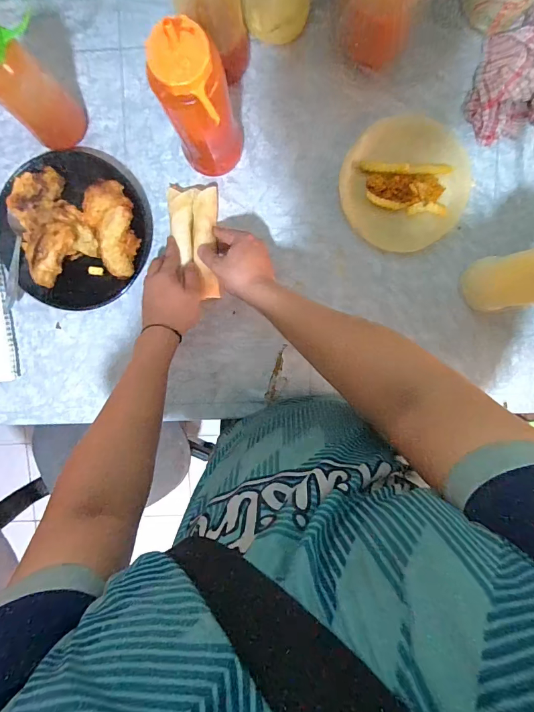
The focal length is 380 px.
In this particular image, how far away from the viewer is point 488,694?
0.136 m

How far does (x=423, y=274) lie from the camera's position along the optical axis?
568 millimetres

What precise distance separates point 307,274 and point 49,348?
16.58 inches

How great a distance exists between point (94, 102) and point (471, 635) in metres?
0.704

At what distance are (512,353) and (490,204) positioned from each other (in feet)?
0.728

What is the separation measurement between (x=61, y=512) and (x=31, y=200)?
432 millimetres

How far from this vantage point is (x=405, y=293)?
1.883ft

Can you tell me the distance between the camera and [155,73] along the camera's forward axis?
0.363 metres

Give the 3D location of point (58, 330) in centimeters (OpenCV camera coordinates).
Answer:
(-32.5, -3.9, 58.9)

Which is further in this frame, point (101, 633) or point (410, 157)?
point (410, 157)

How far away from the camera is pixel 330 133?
538mm

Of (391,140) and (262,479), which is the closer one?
(262,479)

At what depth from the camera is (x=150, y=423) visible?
0.421 meters

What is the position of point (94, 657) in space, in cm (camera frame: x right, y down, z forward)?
(-8.3, 14.5, 18.1)

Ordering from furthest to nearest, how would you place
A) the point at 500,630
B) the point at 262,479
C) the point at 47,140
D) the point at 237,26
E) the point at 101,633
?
the point at 47,140
the point at 237,26
the point at 262,479
the point at 101,633
the point at 500,630

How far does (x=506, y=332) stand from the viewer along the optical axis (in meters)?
0.555

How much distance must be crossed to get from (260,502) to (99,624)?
0.127 metres

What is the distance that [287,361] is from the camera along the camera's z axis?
0.578 metres

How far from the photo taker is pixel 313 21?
515mm

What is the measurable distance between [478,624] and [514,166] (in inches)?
23.79

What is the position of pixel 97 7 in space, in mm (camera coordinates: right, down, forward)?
(-238, -489, 529)

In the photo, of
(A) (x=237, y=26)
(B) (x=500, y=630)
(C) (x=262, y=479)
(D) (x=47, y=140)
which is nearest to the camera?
(B) (x=500, y=630)
